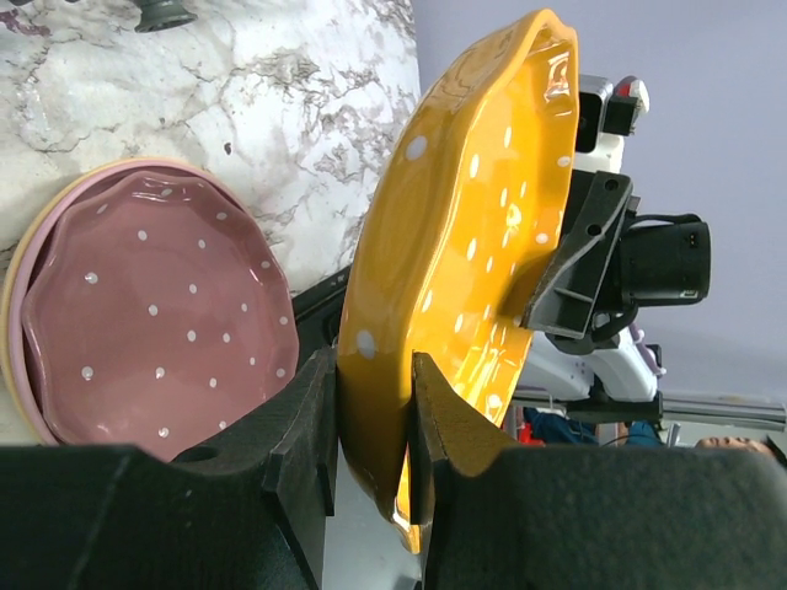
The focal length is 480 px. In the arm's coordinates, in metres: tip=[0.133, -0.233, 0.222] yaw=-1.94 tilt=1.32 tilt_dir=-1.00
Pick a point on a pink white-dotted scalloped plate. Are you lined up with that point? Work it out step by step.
Pink white-dotted scalloped plate: at (160, 325)
Spot straight below the gripper: (44, 346)
Offset right in the image ≈ 0.071 m
Offset up in the image ≈ 0.007 m
Image right, in the arm's axes = (cos(yaw), sin(yaw)) = (cos(-1.94), sin(-1.94)) = (-0.361, -0.933)
Image up, in the arm's axes = (-sin(yaw), cos(yaw)) = (0.933, -0.361)
Move = offset right × image right + offset up × image up = 0.071 × (-0.361, -0.933) + 0.007 × (0.933, -0.361) = (-0.019, -0.069) m
Target = tip + move = (0.133, -0.233) + (-0.019, -0.069) = (0.114, -0.302) m
Length of the move = √((-0.019)² + (-0.069)²) = 0.072 m
Lined up (within 0.02 m)? 0.072 ≥ 0.02, so no
